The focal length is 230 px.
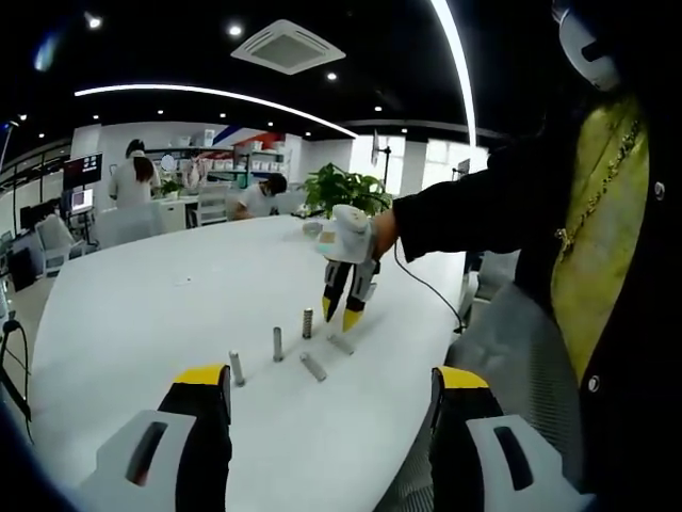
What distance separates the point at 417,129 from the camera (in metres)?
4.730

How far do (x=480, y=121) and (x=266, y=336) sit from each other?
462.4 centimetres

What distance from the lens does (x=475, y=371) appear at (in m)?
0.257

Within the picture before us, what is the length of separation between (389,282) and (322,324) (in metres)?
0.287

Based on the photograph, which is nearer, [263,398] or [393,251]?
[263,398]

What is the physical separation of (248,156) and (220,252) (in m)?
4.019

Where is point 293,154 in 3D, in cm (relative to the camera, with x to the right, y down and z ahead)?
(-132.4, -348.6, 641.2)

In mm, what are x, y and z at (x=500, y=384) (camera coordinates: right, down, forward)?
(199, 144, 190)

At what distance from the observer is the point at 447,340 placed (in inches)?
15.26

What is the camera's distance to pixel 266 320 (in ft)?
1.331

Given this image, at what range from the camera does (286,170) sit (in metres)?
6.366

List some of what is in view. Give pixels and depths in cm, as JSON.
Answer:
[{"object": "pins", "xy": [237, 368], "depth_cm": 24.4}]

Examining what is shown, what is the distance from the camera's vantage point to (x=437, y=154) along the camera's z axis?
4.727 meters

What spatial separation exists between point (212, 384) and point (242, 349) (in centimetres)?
27.7

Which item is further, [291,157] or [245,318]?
[291,157]

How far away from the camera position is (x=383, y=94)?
10.714ft

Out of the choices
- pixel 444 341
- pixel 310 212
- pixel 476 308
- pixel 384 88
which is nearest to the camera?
pixel 444 341

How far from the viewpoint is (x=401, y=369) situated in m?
0.316
